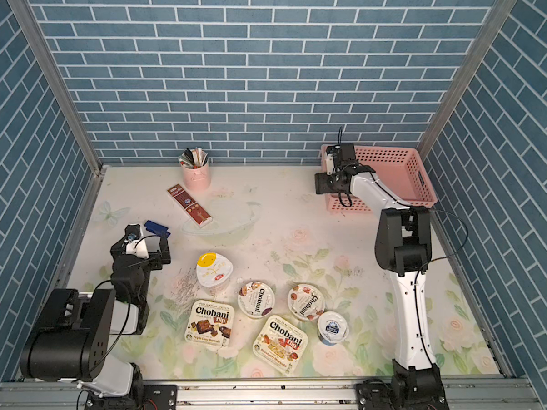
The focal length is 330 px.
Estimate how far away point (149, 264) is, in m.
0.816
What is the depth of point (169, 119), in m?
1.112
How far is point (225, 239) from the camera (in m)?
1.031
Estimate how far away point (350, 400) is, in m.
0.767
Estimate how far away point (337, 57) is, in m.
0.953
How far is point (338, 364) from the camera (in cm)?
80.9
